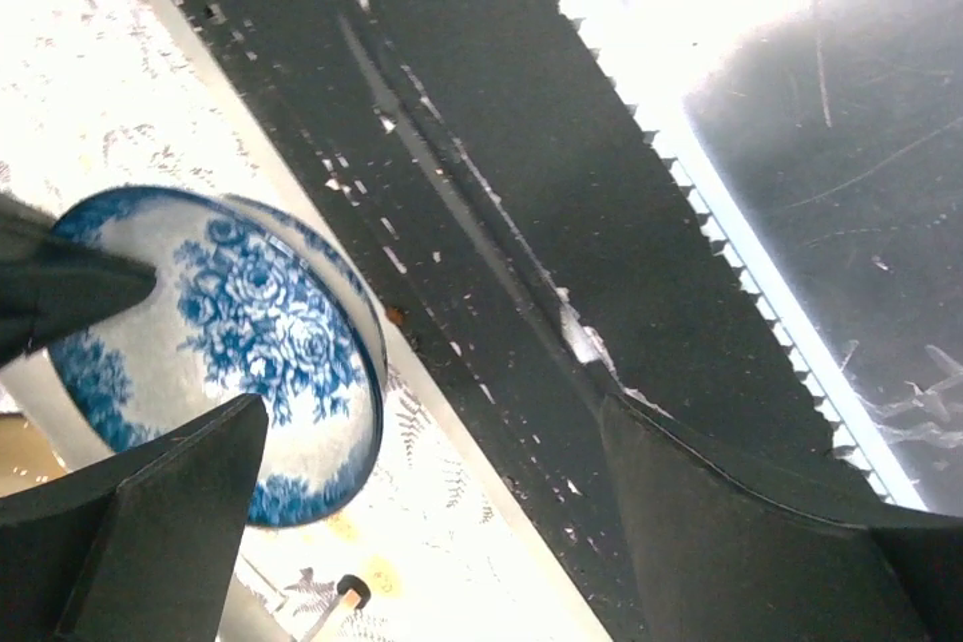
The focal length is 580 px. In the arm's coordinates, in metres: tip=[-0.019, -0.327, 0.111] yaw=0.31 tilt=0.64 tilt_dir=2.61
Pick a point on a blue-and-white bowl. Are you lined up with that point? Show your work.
Blue-and-white bowl: pixel (240, 328)
Spot straight below the gripper: (548, 288)
Gap right in the image: about -0.095 m
Gap up in the image: about -0.009 m
Image right, in the arm's axes = (cos(yaw), sin(yaw)) = (cos(0.31), sin(0.31)) = (0.952, 0.305)
Image up, in the arm's axes = (-sin(yaw), cos(yaw)) = (-0.305, 0.952)
Move = gap right * image right + gap up * image up = -0.095 * (0.952, 0.305) + (-0.009) * (-0.305, 0.952) = (-0.088, -0.038) m
Target = tip + move = (-0.019, -0.327) + (-0.088, -0.038) = (-0.107, -0.365) m
Distance to move = sqrt((-0.088)^2 + (-0.038)^2) = 0.096 m
Lined up (within 0.02 m)? 0.096 >= 0.02, so no
